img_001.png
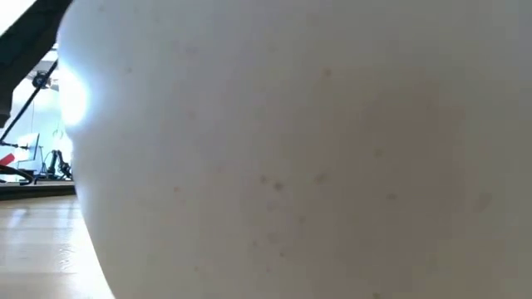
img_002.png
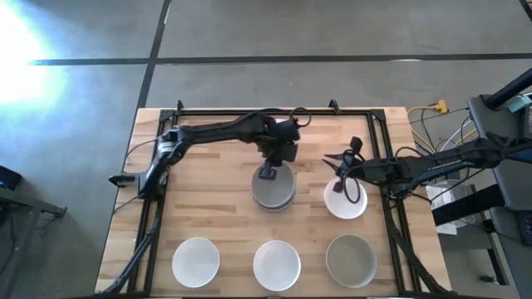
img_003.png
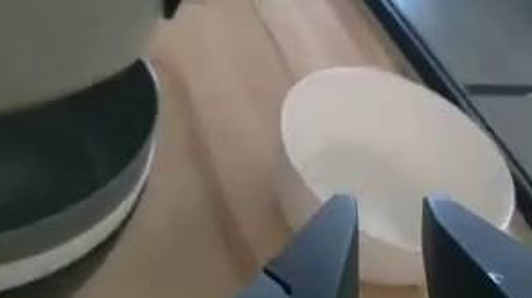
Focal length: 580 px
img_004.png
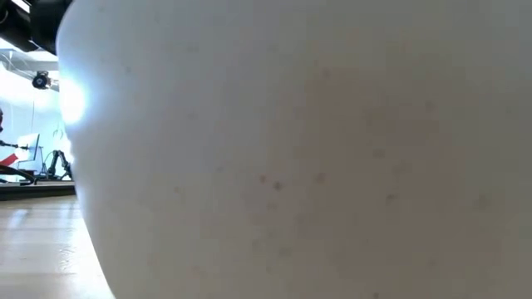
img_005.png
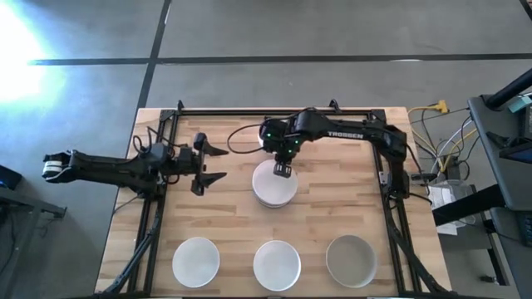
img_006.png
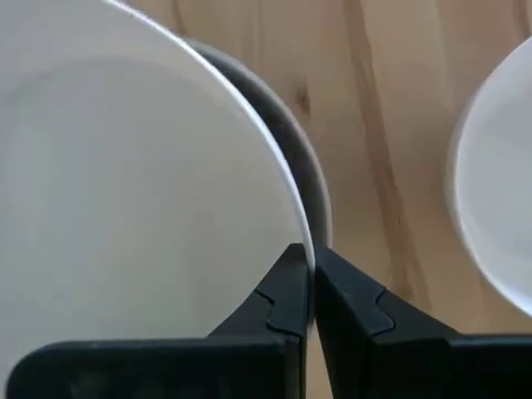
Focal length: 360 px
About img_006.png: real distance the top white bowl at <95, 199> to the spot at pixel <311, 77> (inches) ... 6.1
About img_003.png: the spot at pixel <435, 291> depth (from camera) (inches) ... 3.8
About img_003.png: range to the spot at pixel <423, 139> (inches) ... 16.6
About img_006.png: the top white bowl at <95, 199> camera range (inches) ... 5.4
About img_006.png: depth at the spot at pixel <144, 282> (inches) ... 5.5
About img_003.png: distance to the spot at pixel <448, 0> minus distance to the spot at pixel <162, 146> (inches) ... 95.9
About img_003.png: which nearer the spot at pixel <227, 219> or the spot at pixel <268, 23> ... spot at pixel <227, 219>
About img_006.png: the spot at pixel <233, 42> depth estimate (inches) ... 9.4
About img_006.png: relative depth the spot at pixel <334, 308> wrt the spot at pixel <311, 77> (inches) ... -6.0
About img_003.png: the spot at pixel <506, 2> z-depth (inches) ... 119.3
